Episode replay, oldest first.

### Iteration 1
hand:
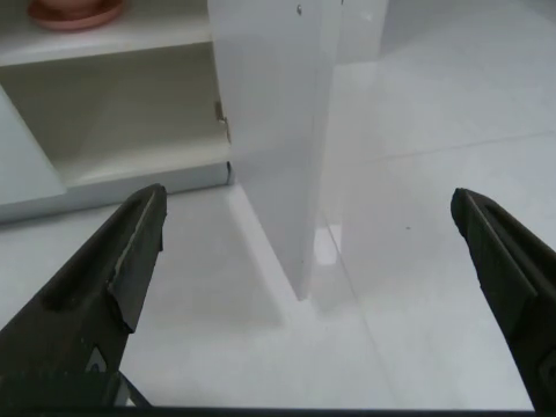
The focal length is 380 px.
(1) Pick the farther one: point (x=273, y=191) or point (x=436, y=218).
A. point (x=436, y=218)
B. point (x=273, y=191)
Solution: A
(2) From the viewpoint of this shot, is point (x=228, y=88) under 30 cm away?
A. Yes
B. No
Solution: B
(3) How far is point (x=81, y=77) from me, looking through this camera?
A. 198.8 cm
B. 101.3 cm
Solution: B
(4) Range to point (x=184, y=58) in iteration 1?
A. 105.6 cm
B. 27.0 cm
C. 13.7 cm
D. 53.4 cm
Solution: A
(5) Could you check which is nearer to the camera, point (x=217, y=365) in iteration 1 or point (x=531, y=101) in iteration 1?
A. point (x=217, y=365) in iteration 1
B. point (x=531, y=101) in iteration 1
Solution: A

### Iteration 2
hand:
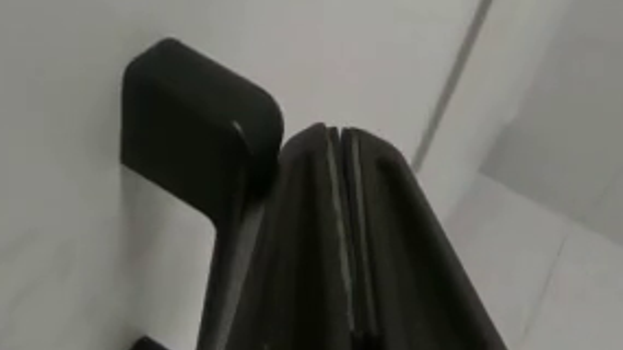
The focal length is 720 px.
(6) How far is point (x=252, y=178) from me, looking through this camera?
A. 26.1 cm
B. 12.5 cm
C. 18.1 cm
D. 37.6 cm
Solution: B

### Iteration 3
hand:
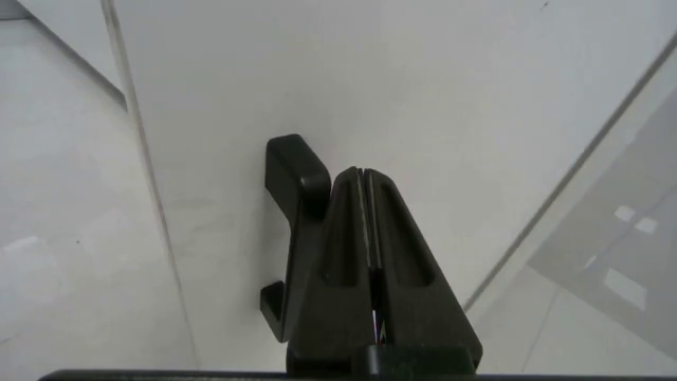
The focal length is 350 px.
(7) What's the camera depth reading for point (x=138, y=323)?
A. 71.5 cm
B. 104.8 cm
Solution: A
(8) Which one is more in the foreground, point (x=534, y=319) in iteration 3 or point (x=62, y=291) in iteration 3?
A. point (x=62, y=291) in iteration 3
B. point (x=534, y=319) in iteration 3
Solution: A
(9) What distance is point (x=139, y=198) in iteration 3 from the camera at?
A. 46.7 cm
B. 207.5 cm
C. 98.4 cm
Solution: C
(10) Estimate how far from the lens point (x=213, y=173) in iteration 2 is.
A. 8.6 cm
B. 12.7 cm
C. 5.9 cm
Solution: B
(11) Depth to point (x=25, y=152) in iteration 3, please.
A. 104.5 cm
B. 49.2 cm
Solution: A
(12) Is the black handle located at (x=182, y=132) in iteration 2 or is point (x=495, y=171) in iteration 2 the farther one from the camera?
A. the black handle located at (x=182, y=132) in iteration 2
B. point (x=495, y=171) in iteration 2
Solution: B
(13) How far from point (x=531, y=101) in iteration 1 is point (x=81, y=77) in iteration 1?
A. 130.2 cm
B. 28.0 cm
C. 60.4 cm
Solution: A
